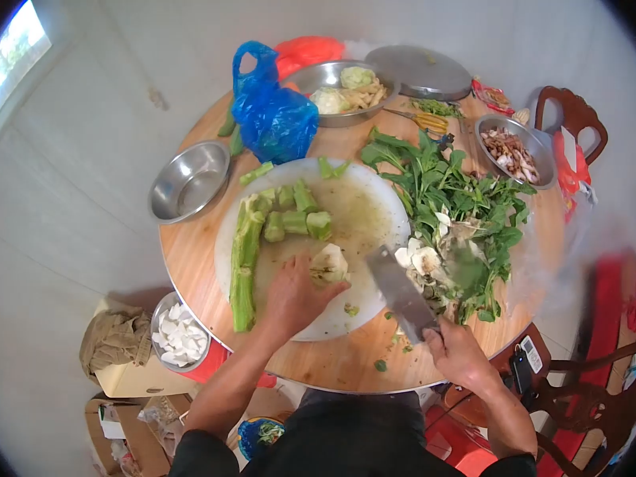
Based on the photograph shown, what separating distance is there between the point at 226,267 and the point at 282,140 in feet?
1.02

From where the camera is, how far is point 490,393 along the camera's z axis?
217mm

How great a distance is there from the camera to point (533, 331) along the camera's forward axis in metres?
0.56

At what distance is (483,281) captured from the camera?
41.1 centimetres

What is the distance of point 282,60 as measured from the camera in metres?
0.81

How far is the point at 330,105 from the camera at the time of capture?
60.4 centimetres

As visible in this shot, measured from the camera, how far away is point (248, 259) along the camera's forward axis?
452 millimetres

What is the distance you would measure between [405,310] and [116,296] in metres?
1.02

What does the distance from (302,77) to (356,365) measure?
0.79 m

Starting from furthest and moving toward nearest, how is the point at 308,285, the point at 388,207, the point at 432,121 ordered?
the point at 432,121 → the point at 388,207 → the point at 308,285

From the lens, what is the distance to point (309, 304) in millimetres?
331

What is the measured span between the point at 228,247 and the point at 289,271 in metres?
0.21

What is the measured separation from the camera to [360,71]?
2.073ft

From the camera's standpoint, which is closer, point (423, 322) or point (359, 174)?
point (423, 322)

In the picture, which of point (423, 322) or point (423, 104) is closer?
point (423, 322)

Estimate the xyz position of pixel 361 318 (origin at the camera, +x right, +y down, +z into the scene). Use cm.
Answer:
(7.7, 13.9, 40.8)

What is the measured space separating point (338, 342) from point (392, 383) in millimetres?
133

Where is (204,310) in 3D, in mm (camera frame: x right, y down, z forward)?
(-255, 161, 490)

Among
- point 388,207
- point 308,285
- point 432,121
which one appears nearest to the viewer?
point 308,285

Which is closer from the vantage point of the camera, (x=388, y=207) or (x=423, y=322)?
(x=423, y=322)

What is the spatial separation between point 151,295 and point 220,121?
73.9cm

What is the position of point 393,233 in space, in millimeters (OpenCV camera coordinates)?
(150, -11, 473)

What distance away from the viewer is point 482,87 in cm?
66.2
